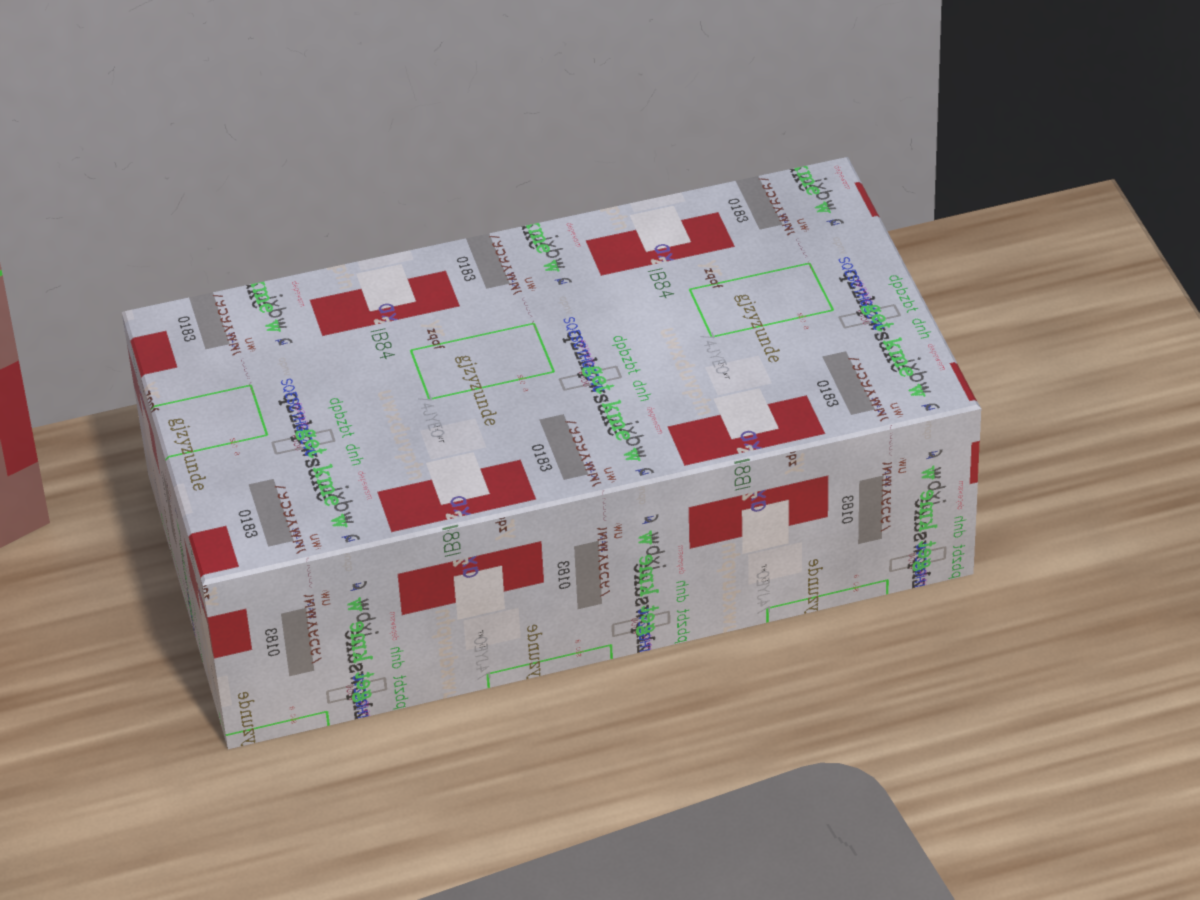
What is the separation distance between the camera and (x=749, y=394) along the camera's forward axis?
880mm

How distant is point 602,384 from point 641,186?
0.993ft

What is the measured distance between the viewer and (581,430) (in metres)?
0.87

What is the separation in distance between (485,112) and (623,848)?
34.5 cm

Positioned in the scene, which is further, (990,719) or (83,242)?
(83,242)

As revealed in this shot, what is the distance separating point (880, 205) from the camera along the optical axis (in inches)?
47.84

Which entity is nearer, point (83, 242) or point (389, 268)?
point (389, 268)

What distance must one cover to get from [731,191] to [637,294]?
0.143ft

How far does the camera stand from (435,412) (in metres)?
0.88

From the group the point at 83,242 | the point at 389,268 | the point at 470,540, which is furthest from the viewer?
the point at 83,242

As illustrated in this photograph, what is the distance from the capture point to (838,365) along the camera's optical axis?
886mm

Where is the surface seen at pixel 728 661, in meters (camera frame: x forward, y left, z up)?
(0.897, -0.030, -0.050)

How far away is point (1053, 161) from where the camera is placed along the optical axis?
240.6 cm

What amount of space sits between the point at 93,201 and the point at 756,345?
0.30 meters

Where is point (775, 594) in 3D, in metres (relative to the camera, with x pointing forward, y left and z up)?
(0.898, -0.041, -0.034)

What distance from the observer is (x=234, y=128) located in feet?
3.66

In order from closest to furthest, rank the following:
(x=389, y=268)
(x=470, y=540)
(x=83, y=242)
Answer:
(x=470, y=540)
(x=389, y=268)
(x=83, y=242)

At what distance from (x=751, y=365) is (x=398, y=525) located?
0.310 ft

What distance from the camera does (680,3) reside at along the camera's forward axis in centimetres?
113.5

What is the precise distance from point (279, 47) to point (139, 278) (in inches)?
3.54

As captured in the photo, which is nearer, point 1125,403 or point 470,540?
point 470,540

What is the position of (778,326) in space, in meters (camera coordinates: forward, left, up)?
(0.897, -0.042, 0.029)

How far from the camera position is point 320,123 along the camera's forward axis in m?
1.12
